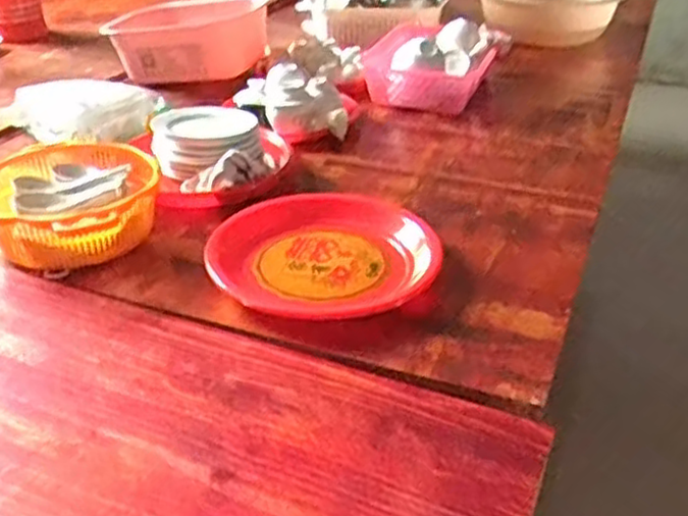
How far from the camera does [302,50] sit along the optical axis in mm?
1453

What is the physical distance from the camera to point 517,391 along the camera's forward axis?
2.265 ft

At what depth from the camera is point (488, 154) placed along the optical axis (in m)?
1.15

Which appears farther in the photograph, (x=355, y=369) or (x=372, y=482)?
(x=355, y=369)

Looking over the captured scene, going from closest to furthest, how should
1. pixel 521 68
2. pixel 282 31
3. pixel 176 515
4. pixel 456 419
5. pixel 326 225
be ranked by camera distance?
pixel 176 515 < pixel 456 419 < pixel 326 225 < pixel 521 68 < pixel 282 31

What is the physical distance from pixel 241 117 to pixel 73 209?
11.99 inches

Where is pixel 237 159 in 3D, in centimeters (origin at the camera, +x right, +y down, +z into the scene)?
(-13.7, -12.8, 99.8)

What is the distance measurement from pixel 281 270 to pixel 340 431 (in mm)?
248

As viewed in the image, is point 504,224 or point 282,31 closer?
point 504,224

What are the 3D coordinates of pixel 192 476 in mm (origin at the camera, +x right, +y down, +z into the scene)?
(-120, 173, 609)

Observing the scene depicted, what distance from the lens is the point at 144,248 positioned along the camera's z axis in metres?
0.93

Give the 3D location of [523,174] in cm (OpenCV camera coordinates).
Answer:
(25.4, -11.8, 110.3)

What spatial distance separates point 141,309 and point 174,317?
0.04 metres

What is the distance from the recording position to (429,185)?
3.294ft

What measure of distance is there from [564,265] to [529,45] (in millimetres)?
885

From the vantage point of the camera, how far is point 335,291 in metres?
0.82

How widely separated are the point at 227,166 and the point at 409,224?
0.833 feet

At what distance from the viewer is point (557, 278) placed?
0.90m

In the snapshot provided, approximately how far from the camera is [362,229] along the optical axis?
3.010 feet

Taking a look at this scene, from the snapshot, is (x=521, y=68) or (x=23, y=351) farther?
(x=521, y=68)

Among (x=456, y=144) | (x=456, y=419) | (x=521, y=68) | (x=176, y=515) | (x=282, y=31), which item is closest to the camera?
(x=176, y=515)

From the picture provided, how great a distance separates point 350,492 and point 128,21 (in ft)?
3.48

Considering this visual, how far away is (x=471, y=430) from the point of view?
660 mm
